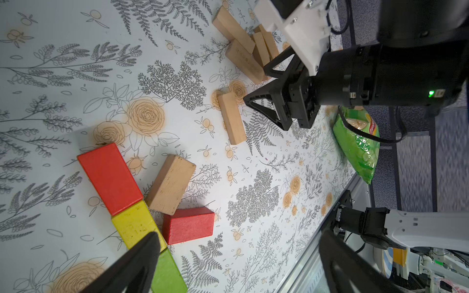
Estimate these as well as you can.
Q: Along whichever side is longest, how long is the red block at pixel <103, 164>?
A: ~58 millimetres.
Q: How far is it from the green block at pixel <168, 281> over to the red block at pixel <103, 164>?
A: ~138 millimetres.
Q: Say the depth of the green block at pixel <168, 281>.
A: ~183 millimetres.
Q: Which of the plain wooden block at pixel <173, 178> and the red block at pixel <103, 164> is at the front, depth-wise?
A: The red block.
